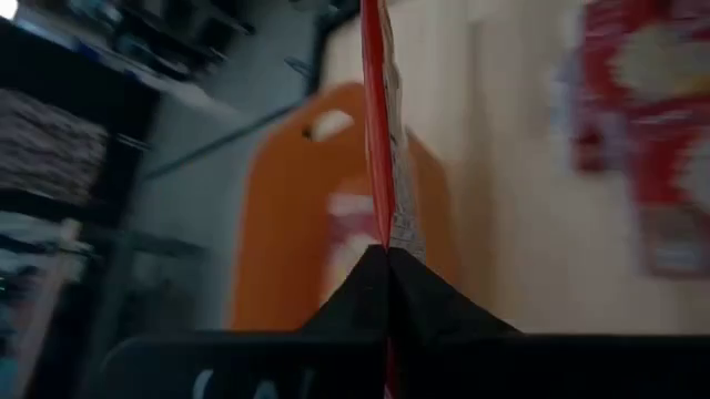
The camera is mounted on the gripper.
Operator: What's the depth of the surface at (454, 255) in this frame? (Unit: m)
Robot: 0.32
Operator: What's the depth of the surface at (214, 218) in this frame? (Unit: m)
Robot: 2.48
Operator: What's the depth of the surface at (202, 176) in this frame? (Unit: m)
Robot: 2.87
